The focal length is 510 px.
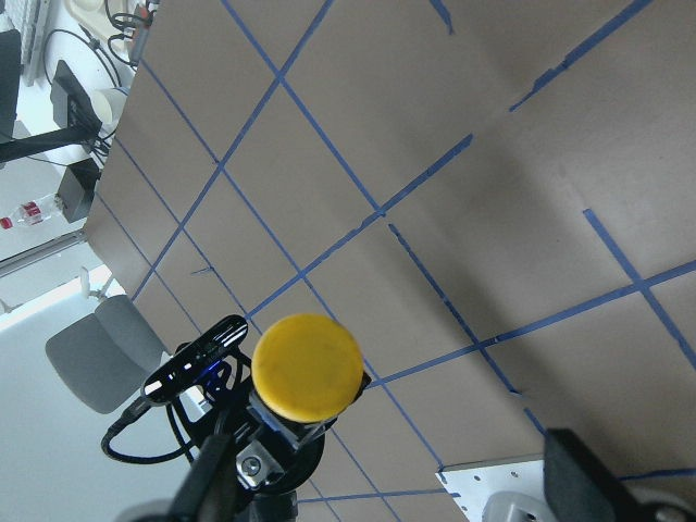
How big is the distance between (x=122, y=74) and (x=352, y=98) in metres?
0.70

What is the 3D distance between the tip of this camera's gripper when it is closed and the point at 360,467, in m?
1.00

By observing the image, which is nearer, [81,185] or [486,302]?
[486,302]

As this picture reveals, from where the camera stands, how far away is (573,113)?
50.7 centimetres

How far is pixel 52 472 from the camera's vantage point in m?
2.29

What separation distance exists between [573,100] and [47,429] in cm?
264.1

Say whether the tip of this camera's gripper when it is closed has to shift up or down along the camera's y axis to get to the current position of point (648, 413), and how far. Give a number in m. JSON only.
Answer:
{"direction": "down", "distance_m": 0.127}

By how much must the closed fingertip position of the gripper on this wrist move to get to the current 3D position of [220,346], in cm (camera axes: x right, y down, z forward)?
(-10.7, 0.5, 20.9)

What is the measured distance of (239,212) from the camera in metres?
0.93

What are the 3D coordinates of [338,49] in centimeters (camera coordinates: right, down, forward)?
(-1.5, -26.8, 64.0)

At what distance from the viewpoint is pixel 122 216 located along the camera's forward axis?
4.018ft

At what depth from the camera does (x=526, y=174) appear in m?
0.57

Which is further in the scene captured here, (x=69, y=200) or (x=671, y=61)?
(x=69, y=200)

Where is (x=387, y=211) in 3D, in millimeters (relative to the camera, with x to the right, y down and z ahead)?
(53, -70, 713)

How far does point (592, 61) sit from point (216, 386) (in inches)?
17.39

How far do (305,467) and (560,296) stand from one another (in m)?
0.42

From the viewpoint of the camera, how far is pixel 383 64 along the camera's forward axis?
61.1cm

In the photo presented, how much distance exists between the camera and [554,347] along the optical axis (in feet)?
2.12

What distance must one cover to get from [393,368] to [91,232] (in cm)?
97.1

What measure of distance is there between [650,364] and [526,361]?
0.15 metres

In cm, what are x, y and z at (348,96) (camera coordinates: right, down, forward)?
(-0.2, -21.6, 66.3)

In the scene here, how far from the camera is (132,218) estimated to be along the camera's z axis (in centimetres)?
119.6

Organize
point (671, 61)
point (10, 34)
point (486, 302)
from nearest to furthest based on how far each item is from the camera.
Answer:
point (671, 61) → point (486, 302) → point (10, 34)

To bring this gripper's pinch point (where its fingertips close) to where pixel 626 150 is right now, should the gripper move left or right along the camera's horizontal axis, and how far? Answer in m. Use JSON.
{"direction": "right", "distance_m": 0.258}

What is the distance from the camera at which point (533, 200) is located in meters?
0.57

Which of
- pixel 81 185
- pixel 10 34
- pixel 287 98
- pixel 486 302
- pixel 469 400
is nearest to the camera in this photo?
pixel 486 302

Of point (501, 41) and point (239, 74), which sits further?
point (239, 74)
